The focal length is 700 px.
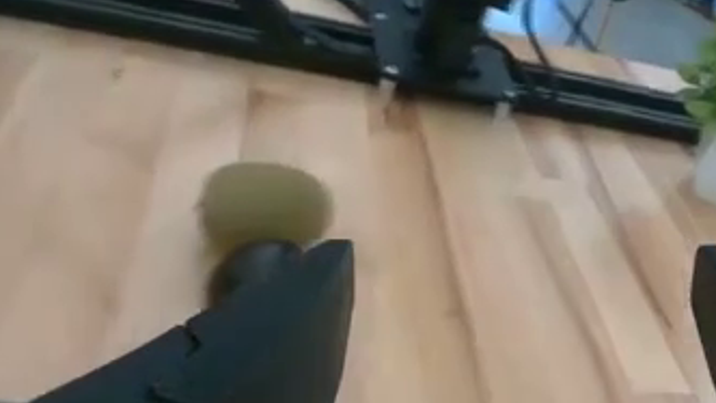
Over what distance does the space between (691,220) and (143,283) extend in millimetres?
420

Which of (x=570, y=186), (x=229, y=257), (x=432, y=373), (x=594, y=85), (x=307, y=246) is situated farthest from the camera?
(x=594, y=85)

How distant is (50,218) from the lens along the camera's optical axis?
404 mm

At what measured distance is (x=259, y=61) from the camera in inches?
23.20

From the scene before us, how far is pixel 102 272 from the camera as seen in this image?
1.253ft

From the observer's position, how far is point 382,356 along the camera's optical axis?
14.81 inches

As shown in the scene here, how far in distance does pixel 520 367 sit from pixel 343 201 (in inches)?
6.26

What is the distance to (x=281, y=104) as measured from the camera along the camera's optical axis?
548 millimetres

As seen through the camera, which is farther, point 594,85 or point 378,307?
point 594,85

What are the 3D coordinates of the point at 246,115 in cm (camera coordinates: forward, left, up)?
(52.4, 7.8, 6.3)

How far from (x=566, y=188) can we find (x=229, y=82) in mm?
275

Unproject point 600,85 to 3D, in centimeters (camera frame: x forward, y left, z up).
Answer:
(68.1, -24.7, 11.8)

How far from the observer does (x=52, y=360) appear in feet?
1.105

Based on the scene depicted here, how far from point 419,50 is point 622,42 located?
328.4cm

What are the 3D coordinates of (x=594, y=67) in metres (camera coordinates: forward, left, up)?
(0.737, -0.260, 0.147)

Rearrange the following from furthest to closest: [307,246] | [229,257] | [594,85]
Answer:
[594,85]
[307,246]
[229,257]

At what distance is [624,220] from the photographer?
1.732 feet

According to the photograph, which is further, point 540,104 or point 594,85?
point 594,85

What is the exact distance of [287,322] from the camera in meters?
0.081

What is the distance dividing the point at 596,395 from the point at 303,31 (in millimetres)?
364

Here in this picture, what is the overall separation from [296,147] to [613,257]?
0.786ft

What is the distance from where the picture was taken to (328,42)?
59.0 cm

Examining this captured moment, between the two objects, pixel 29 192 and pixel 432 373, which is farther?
pixel 29 192
